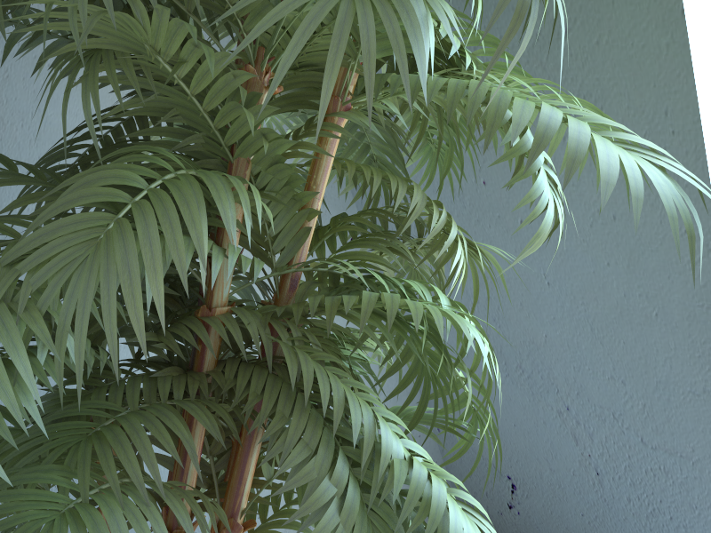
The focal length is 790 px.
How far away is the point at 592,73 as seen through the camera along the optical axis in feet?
4.98

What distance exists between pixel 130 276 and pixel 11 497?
20 centimetres

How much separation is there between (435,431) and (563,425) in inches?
24.9

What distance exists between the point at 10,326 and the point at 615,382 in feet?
5.31

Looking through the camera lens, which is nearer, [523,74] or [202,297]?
[202,297]

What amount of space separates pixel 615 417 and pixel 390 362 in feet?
3.05

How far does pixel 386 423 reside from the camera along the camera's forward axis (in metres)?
0.77

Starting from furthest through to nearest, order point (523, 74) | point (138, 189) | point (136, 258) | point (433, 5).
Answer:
point (523, 74)
point (138, 189)
point (136, 258)
point (433, 5)

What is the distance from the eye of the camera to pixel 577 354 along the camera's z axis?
1965mm

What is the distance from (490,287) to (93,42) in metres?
1.54

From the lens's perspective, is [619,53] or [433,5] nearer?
[433,5]

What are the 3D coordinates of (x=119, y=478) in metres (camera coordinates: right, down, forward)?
(-0.23, 0.20, 0.77)

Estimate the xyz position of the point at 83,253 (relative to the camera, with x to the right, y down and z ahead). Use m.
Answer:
(-0.21, -0.01, 0.61)

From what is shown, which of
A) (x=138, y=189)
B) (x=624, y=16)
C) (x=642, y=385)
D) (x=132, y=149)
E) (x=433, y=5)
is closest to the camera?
(x=433, y=5)

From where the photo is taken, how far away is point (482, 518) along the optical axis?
73 cm

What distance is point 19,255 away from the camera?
61 centimetres

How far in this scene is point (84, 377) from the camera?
0.80 meters

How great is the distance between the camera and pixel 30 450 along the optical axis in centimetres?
73

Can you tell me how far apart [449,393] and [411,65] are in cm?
43

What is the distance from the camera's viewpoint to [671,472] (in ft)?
6.32

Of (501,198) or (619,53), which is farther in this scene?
(501,198)

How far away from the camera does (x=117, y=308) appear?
0.79m

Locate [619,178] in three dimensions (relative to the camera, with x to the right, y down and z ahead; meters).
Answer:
(0.54, -0.18, 1.60)
